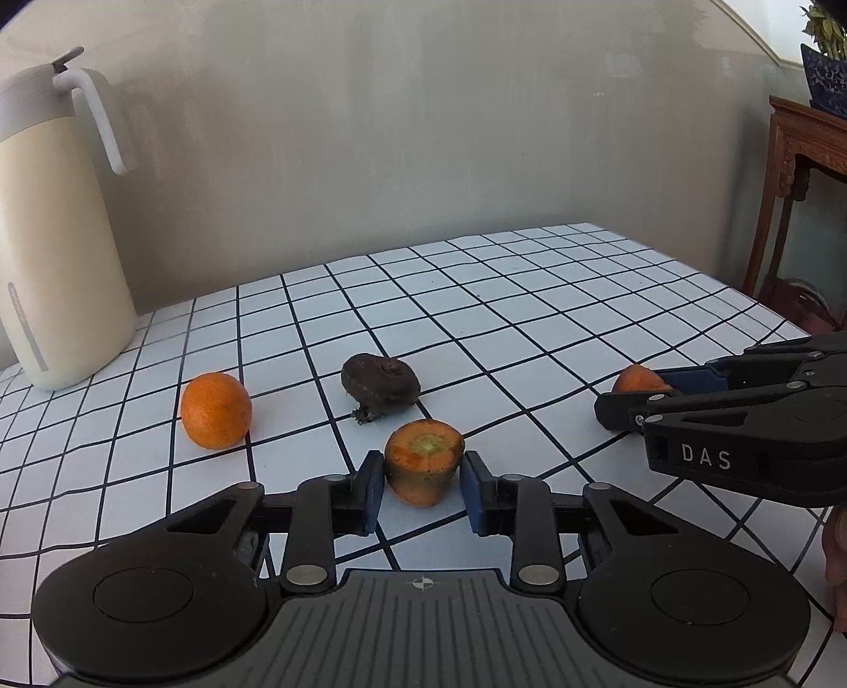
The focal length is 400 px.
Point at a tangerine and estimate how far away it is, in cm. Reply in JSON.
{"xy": [216, 404], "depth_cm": 17.1}
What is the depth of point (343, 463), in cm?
18.3
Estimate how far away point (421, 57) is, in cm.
34.1
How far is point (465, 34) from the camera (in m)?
0.339
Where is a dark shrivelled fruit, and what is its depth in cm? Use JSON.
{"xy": [380, 382], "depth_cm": 19.6}
